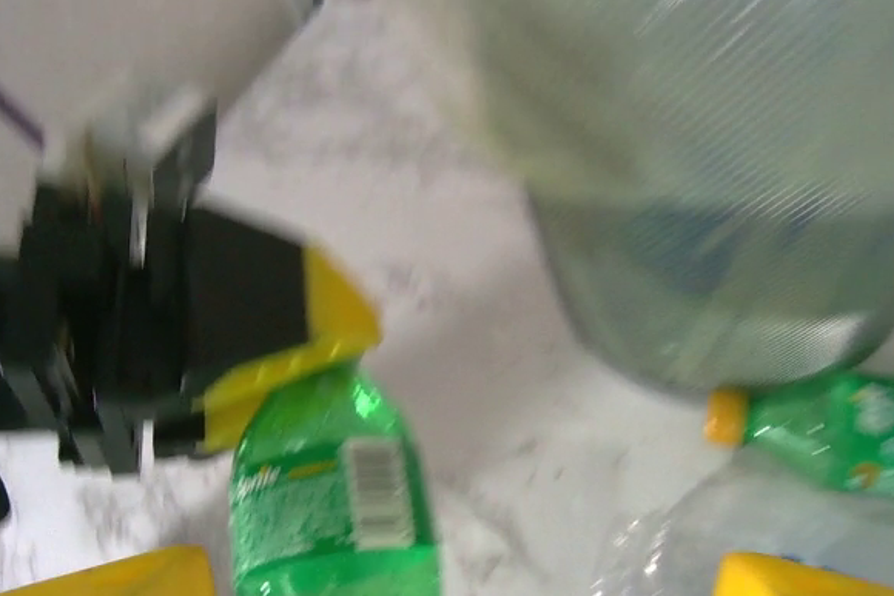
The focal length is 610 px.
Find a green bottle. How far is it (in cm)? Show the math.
Location: (332, 529)
Endpoints: (233, 558), (434, 536)
Size in pixels = √((434 - 233)² + (558 - 536)²) = 202 px
True size ≈ 5.6 cm
Depth = focal length · true size / size in pixels = 610 · 5.6 / 202 = 16.9 cm
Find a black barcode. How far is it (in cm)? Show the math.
Location: (376, 459)
Endpoints: (372, 440), (385, 547)
Size in pixels = √((385 - 372)² + (547 - 440)²) = 108 px
True size ≈ 2.9 cm
Depth = focal length · true size / size in pixels = 610 · 2.9 / 108 = 16.4 cm
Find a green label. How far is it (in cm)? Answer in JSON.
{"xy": [890, 424], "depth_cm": 27.2}
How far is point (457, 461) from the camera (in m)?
0.384
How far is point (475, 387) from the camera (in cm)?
40.8
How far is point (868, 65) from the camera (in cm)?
13.4
